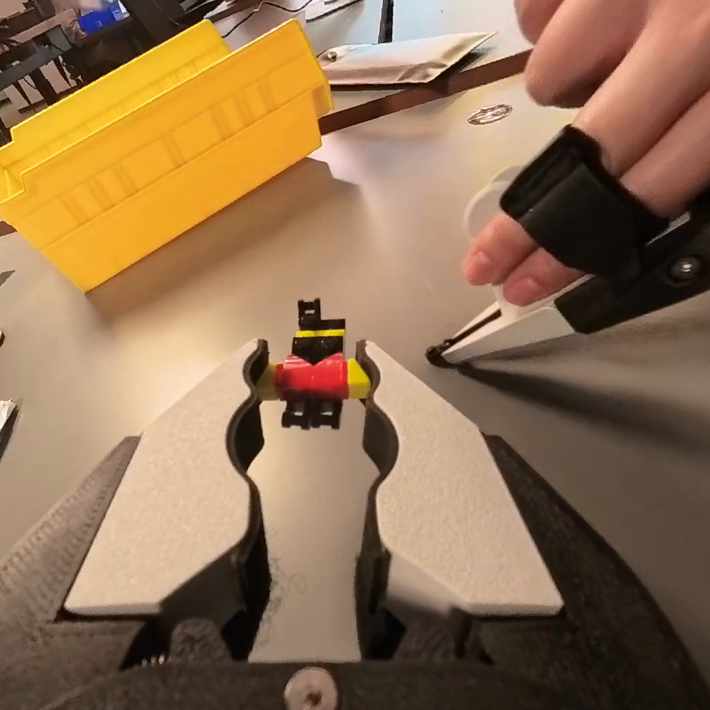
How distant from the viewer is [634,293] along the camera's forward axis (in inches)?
5.53

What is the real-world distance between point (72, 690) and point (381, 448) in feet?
0.237

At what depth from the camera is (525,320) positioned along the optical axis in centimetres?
17.1

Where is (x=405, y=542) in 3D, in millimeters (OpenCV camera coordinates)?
(8, 31, 71)

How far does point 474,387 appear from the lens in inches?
8.13

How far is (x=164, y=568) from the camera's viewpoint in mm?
63

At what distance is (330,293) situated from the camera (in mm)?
289

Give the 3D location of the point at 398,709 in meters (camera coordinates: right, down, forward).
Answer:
(0.005, 0.039, 0.047)

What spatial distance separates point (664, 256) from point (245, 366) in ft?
0.385

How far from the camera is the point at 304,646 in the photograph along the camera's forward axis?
14.4 cm

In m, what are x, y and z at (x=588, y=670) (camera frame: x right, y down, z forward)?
(0.029, 0.040, 0.056)

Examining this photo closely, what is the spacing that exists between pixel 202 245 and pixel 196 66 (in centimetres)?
26.7

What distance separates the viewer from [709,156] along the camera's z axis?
0.126 metres

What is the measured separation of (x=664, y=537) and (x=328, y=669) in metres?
0.140

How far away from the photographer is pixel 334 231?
0.346 meters

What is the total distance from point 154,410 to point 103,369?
77 mm

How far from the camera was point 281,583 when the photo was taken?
16.2 cm
